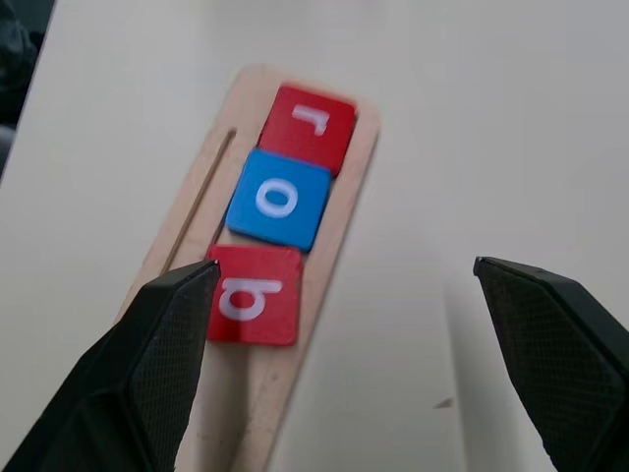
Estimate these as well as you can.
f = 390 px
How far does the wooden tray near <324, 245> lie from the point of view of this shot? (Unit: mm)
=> approximately 136 millimetres
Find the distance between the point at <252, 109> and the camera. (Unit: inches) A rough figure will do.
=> approximately 6 inches
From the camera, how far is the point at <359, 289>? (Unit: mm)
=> approximately 136 millimetres
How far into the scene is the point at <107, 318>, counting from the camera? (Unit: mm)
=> approximately 125 millimetres
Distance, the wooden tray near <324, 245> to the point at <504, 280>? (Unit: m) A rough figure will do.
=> approximately 0.06 metres
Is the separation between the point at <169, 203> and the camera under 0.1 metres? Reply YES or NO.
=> NO
